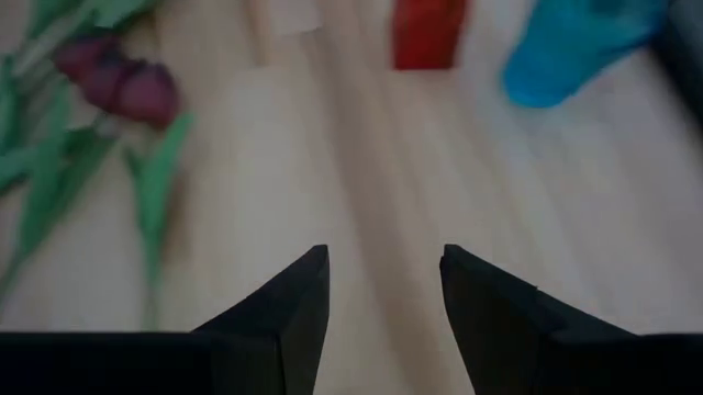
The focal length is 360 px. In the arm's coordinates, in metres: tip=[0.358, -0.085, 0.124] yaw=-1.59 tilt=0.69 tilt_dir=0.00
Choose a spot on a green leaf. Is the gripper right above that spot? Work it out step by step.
Green leaf: at (8, 88)
Where the gripper would land: (374, 292)
Gap right in the image ≈ -0.280 m
Gap up in the image ≈ 0.149 m
Image right, in the arm's axes = (cos(yaw), sin(yaw)) = (cos(-1.59), sin(-1.59)) = (-0.019, -1.000)
Image up, in the arm's axes = (-sin(yaw), cos(yaw)) = (1.000, -0.019)
Move = gap right × image right + gap up × image up = -0.280 × (-0.019, -1.000) + 0.149 × (1.000, -0.019) = (0.154, 0.277) m
Target = tip + move = (0.358, -0.085) + (0.154, 0.277) = (0.512, 0.192) m
Length of the move = √(0.154² + 0.277²) = 0.317 m
Lined up (within 0.02 m)? 0.317 ≥ 0.02, so no
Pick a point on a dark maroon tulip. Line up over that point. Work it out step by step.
Dark maroon tulip: at (149, 100)
Where the gripper would land: (374, 292)
Gap right in the image ≈ -0.156 m
Gap up in the image ≈ 0.127 m
Image right, in the arm's axes = (cos(yaw), sin(yaw)) = (cos(-1.59), sin(-1.59)) = (-0.019, -1.000)
Image up, in the arm's axes = (-sin(yaw), cos(yaw)) = (1.000, -0.019)
Move = gap right × image right + gap up × image up = -0.156 × (-0.019, -1.000) + 0.127 × (1.000, -0.019) = (0.130, 0.154) m
Target = tip + move = (0.358, -0.085) + (0.130, 0.154) = (0.488, 0.069) m
Length of the move = √(0.130² + 0.154²) = 0.202 m
Lined up already (within 0.02 m)? 0.202 ≥ 0.02, so no
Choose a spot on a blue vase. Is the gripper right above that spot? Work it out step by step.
Blue vase: at (582, 32)
Where the gripper would land: (374, 292)
Gap right in the image ≈ 0.117 m
Gap up in the image ≈ 0.137 m
Image right, in the arm's axes = (cos(yaw), sin(yaw)) = (cos(-1.59), sin(-1.59)) = (-0.019, -1.000)
Image up, in the arm's axes = (-sin(yaw), cos(yaw)) = (1.000, -0.019)
Move = gap right × image right + gap up × image up = 0.117 × (-0.019, -1.000) + 0.137 × (1.000, -0.019) = (0.135, -0.120) m
Target = tip + move = (0.358, -0.085) + (0.135, -0.120) = (0.493, -0.205) m
Length of the move = √(0.135² + (-0.120)²) = 0.181 m
Lined up (within 0.02 m)? 0.181 ≥ 0.02, so no
